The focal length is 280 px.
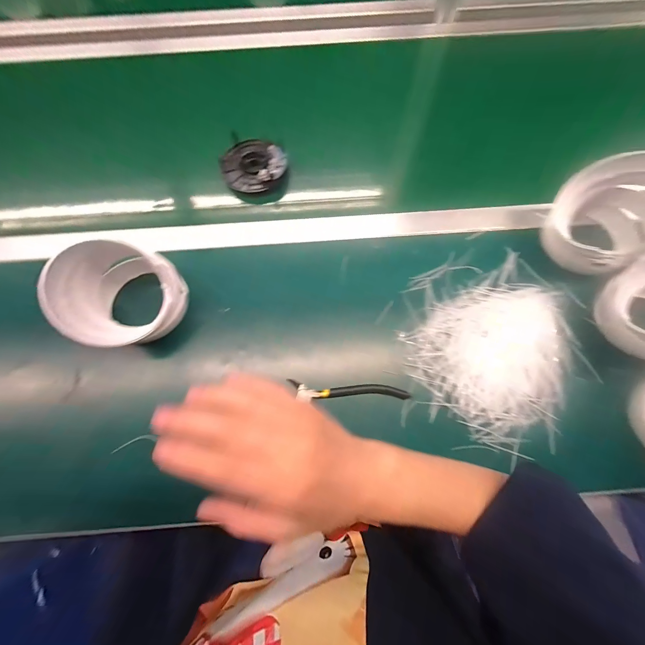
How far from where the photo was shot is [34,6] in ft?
2.563

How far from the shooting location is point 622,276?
14.19 inches

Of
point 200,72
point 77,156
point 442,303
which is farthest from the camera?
point 77,156

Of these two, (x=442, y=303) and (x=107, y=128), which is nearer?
(x=442, y=303)

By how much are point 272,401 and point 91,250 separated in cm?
32.1

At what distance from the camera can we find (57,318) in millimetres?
299

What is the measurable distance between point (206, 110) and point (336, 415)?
1179mm

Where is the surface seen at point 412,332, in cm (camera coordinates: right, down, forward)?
(11.9, 1.4, 37.2)

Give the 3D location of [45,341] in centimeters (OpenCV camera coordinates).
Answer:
(-92.2, 6.2, 93.8)

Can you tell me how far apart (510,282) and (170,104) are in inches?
49.57

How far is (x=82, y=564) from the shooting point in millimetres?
394

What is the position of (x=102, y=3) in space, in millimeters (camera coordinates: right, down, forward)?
(-713, -1032, 912)

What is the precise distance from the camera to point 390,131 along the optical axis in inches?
40.11

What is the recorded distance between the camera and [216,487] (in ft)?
0.465

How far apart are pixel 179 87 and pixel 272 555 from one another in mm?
1276

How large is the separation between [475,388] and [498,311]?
108mm

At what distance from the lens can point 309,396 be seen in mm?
339

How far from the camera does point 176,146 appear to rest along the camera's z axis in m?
1.155

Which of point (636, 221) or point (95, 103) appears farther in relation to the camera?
point (95, 103)

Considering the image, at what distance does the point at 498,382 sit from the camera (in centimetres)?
34.9

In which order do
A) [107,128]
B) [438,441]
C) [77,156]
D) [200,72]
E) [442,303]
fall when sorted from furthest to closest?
[77,156] > [107,128] > [200,72] > [442,303] > [438,441]

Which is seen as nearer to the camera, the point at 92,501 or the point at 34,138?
the point at 92,501

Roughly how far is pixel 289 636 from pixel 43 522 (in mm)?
353
